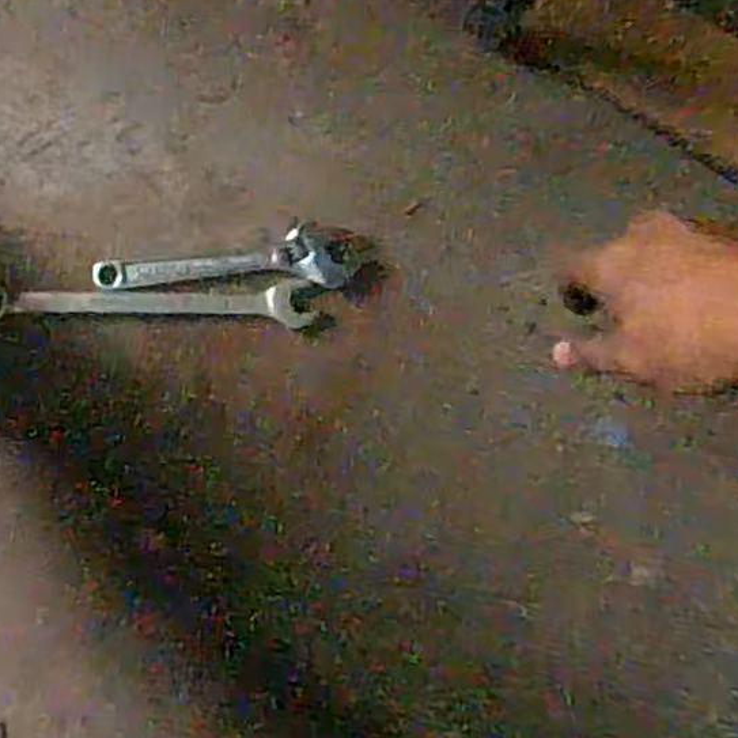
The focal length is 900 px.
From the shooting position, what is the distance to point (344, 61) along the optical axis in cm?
51.3

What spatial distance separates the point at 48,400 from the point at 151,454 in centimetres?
7.0

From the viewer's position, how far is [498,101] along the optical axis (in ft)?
1.595

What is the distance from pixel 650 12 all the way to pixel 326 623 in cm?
34.8

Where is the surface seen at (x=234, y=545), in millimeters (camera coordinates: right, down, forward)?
(-79, 100, 524)

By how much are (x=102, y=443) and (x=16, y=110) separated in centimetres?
20.9

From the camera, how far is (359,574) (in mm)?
499

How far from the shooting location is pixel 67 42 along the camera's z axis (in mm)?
514

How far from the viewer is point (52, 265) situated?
507mm

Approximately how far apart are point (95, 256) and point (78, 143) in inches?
2.80

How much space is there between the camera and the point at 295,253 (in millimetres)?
517

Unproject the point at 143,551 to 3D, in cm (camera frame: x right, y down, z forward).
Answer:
(-13.4, 10.6, 52.9)

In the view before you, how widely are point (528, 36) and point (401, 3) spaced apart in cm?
7.6

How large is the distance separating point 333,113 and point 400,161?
50mm

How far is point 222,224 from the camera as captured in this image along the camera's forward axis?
0.519 meters

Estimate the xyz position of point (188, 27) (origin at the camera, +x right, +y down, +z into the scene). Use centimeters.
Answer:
(-11.0, -20.8, 51.8)

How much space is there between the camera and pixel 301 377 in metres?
0.522

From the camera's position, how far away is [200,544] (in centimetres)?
52.7
